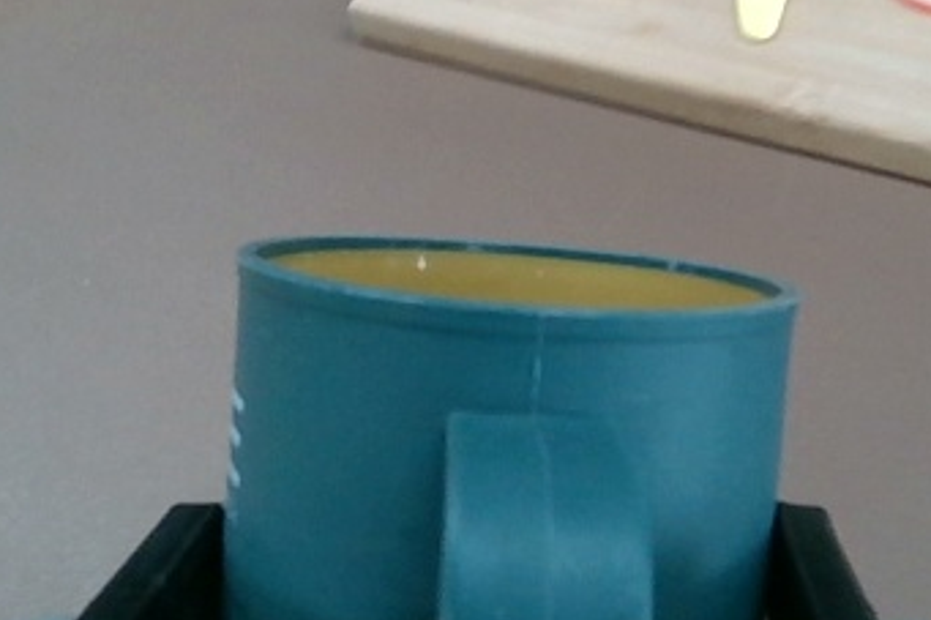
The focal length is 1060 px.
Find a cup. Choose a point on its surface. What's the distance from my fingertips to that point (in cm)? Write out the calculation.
Where the fingertips would meet: at (496, 581), depth ~ 16.4 cm
Cup: at (503, 482), depth ~ 9.7 cm
Ahead = object depth - fingertip depth = 9.7 - 16.4 = -6.7 cm
Right of the fingertips ~ 0.5 cm
Down from the fingertips ~ -3.5 cm
Distance = sqrt(ahead**2 + right**2 + down**2) = sqrt((-6.7)**2 + 0.5**2 + (-3.5)**2) = 7.6 cm
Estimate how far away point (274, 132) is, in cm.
39.7
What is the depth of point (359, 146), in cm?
38.6
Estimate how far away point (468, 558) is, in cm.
9.1
